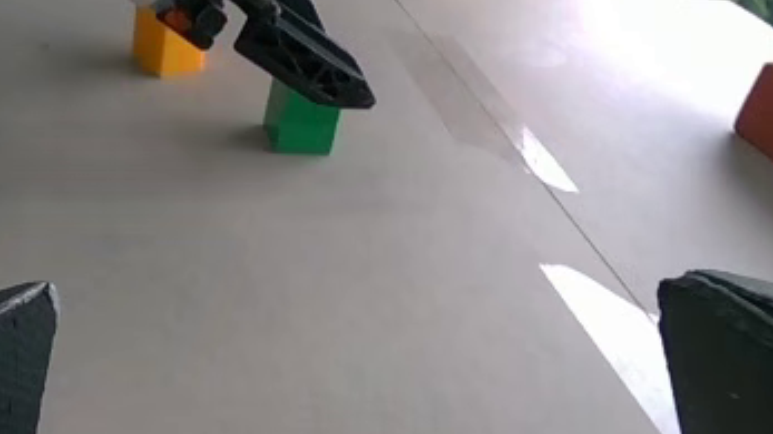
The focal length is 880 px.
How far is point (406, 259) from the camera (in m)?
0.40
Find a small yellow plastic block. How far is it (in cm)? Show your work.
Location: (161, 52)
Endpoints: (134, 29), (188, 72)
Span in pixels = √((188 - 134)² + (72 - 29)²) = 69 px
Physical span ≈ 4.0 cm
Distance from the camera = focal length × physical span / span in pixels = 880 × 4.0 / 69 = 51.0 cm
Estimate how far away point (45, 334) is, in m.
0.10
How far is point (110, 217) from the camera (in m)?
0.39
